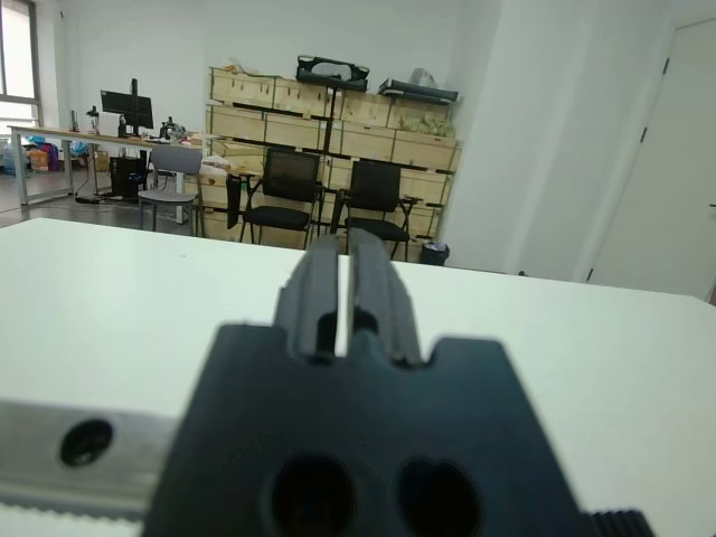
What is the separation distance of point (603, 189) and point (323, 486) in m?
3.163

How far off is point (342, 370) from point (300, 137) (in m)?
3.009

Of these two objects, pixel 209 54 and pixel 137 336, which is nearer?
pixel 137 336

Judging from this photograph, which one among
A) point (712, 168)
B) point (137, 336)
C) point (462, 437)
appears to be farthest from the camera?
point (712, 168)

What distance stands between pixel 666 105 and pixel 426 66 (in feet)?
5.848

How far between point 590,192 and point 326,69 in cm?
224.8

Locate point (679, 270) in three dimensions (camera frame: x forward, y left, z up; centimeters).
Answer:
(189.6, -201.1, 0.0)

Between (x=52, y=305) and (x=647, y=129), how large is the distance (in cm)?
320.6

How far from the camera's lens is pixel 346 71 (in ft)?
8.736

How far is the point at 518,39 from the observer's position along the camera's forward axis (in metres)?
2.241

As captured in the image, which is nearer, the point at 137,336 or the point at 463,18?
the point at 137,336

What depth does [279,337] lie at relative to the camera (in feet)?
0.204

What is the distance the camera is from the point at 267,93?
2.749 meters

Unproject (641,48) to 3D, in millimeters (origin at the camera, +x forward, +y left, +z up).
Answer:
(2145, -2057, 1504)

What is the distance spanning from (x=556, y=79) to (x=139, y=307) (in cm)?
296.3

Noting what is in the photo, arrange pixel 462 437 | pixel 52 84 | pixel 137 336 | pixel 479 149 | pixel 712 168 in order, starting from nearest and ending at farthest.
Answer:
pixel 462 437, pixel 137 336, pixel 712 168, pixel 479 149, pixel 52 84

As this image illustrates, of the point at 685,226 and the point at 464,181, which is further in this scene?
the point at 464,181

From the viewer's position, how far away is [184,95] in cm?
389.3

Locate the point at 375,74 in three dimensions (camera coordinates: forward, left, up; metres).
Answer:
(2.954, -0.331, 1.755)

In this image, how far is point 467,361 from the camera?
0.061 m

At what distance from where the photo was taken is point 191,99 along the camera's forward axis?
3895 mm

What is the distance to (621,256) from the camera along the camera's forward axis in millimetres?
2333

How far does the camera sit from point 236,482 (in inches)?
1.66
